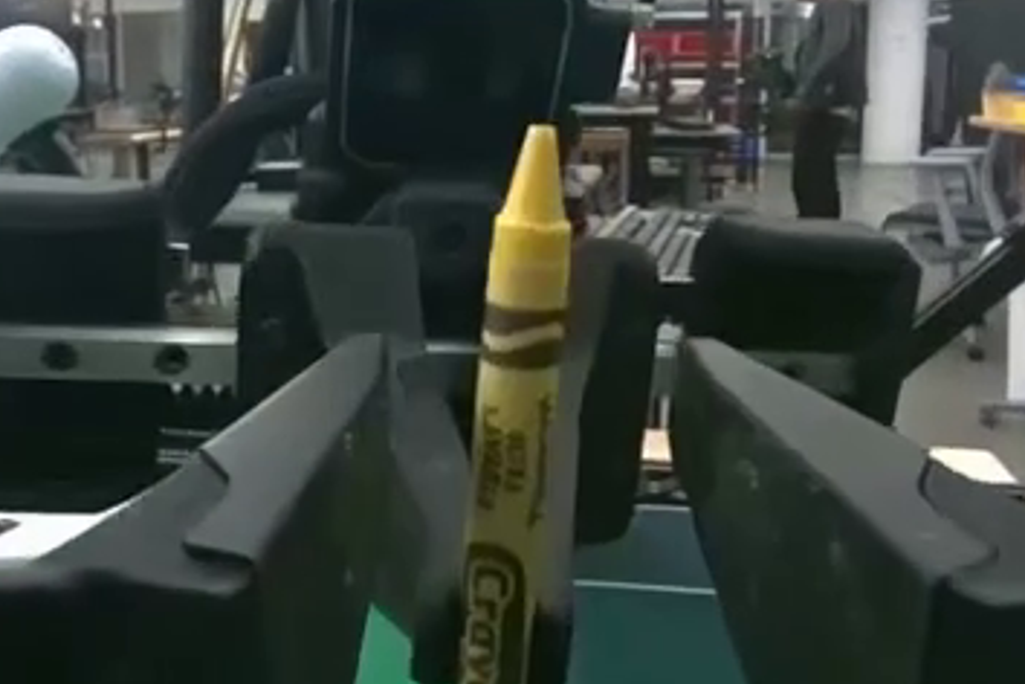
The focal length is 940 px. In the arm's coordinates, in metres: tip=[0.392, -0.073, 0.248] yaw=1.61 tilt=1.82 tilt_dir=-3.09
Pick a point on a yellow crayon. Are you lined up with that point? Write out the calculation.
Yellow crayon: pixel (531, 259)
Going straight down, the gripper lands at: (527, 583)
Gap right in the image ≈ -0.002 m
Gap up in the image ≈ -0.008 m, after correcting for the viewing angle (in raw pixels, the point is above the landing spot)
Image right, in the arm's axes = (cos(yaw), sin(yaw)) = (cos(1.61), sin(1.61)) = (-0.039, 0.999)
Image up, in the arm's axes = (-sin(yaw), cos(yaw)) = (-0.999, -0.039)
Move = gap right * image right + gap up * image up = -0.002 * (-0.039, 0.999) + (-0.008) * (-0.999, -0.039) = (0.008, -0.002) m
New position = tip + move = (0.392, -0.073) + (0.008, -0.002) = (0.400, -0.075) m
Distance to move = sqrt(0.008^2 + (-0.002)^2) = 0.008 m
Lined up (within 0.02 m)? 0.008 < 0.02, so yes
